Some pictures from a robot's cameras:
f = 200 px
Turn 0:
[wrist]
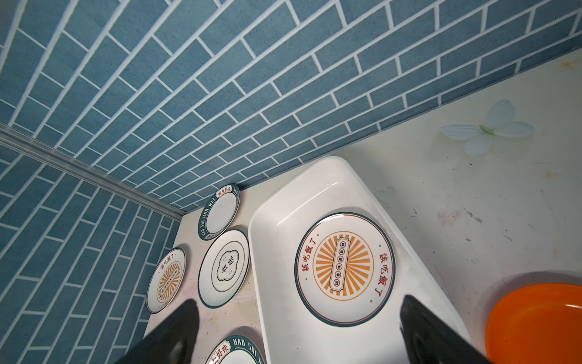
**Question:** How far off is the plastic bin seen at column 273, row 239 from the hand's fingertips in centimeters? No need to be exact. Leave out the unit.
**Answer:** 38

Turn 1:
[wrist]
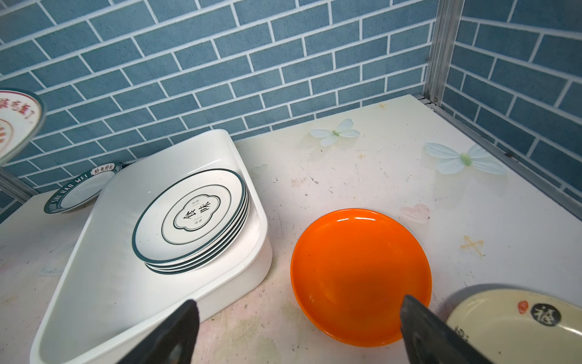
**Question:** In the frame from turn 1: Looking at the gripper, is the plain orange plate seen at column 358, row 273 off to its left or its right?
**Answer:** right

